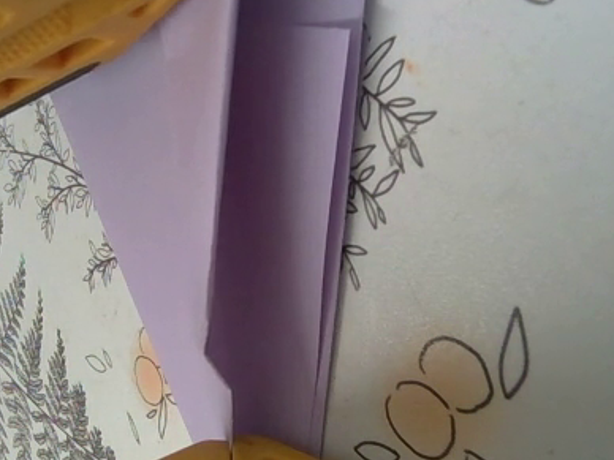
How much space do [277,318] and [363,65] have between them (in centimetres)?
3.5

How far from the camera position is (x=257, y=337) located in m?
0.09

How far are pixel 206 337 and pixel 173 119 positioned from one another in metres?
0.04

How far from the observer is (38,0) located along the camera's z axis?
0.194 ft

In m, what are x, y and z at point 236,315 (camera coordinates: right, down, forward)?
(-0.010, 0.013, 0.092)

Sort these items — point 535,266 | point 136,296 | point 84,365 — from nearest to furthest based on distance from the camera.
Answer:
point 535,266, point 136,296, point 84,365

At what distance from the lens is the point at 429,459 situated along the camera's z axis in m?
0.07

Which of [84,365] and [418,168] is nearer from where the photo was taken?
[418,168]

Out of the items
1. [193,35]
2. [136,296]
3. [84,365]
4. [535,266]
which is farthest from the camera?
[84,365]

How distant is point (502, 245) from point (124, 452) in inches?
3.83

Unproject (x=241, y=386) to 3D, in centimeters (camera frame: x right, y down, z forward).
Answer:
(-1.0, 2.4, 9.3)

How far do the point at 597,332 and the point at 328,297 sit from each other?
3.1 centimetres

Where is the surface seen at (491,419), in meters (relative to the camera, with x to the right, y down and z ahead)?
(0.019, 0.020, 0.069)

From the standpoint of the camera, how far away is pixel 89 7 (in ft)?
0.23

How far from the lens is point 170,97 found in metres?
0.10

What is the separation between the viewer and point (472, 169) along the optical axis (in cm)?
6.7

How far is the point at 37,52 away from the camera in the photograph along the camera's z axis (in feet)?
0.24

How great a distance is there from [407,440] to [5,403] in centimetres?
14.9

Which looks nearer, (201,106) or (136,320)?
(201,106)

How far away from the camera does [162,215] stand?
10.4 centimetres

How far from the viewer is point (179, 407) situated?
11.0 centimetres

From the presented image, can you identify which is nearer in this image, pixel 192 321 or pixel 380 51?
pixel 380 51

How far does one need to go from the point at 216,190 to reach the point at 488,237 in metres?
0.04
